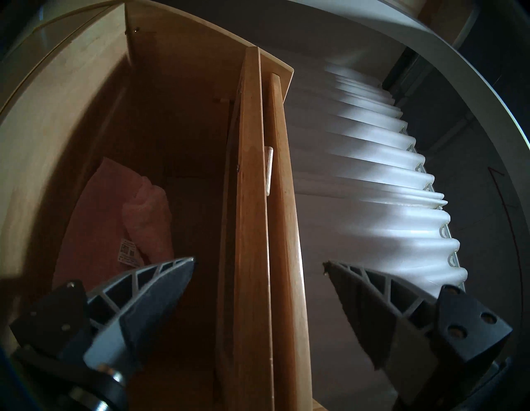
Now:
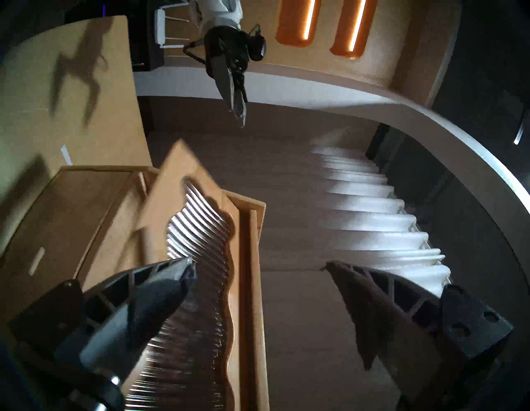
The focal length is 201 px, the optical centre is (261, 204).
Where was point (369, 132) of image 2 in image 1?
[390, 59]
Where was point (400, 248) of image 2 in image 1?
[404, 185]
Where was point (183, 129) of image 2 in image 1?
hidden
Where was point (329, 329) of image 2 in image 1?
[324, 253]
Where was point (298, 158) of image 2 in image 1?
[309, 74]
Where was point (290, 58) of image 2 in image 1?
out of view
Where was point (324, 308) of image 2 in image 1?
[320, 233]
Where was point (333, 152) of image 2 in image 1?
[349, 74]
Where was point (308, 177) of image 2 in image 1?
[319, 96]
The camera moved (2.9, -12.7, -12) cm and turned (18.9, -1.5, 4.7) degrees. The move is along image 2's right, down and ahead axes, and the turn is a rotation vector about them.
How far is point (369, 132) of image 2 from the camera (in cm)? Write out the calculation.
Same point in image 1: (390, 59)
Lens distortion: too large to triangulate
Estimated depth ≈ 255.1 cm
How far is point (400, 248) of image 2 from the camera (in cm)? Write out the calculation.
Same point in image 1: (404, 185)
Lens distortion: too large to triangulate
Estimated depth ≈ 166.2 cm
